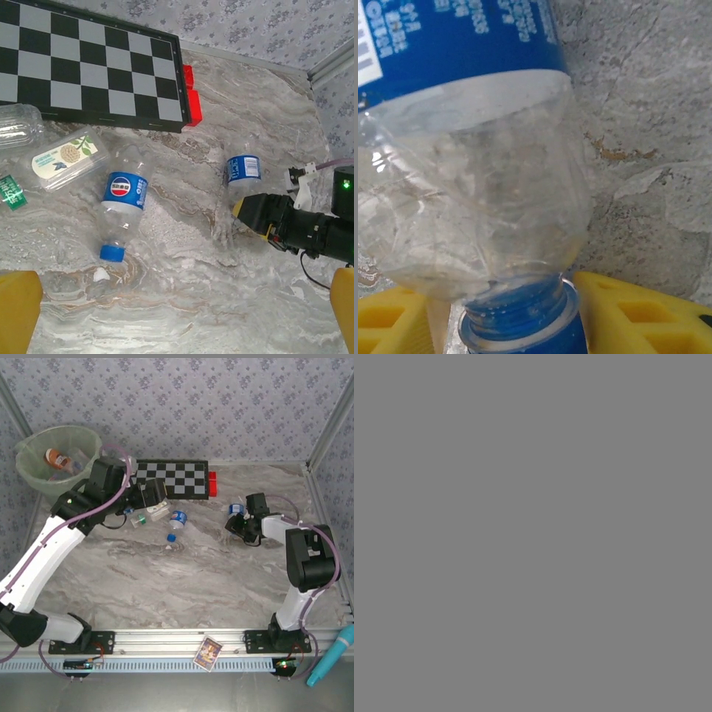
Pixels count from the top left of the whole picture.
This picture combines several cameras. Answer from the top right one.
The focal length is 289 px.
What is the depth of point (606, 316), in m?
0.06
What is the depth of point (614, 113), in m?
0.08
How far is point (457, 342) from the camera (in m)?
0.12
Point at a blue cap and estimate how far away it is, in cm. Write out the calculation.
Pixel: (522, 336)
Edges: (465, 314), (578, 314)
Apparent size = 578 − 465 = 113 px
Physical size ≈ 3.1 cm
Depth = focal length × physical size ÷ apparent size = 289 × 3.1 ÷ 113 = 7.9 cm
